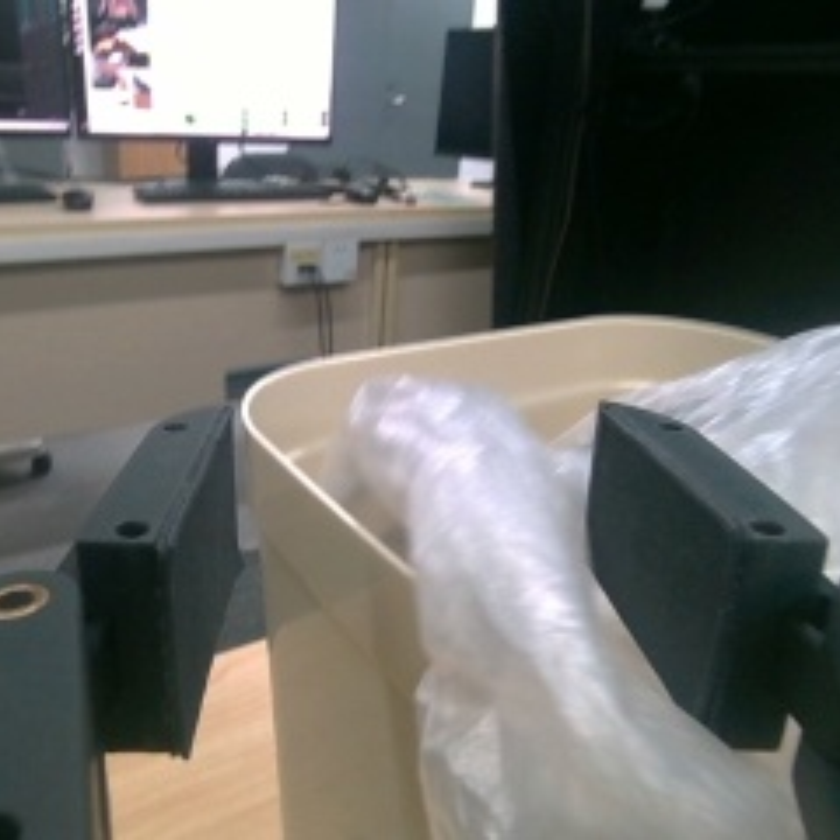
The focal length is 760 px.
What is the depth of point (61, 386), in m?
1.434
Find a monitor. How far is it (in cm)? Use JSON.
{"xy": [204, 75], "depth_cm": 168.7}
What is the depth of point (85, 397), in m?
1.465
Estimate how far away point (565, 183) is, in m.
1.399
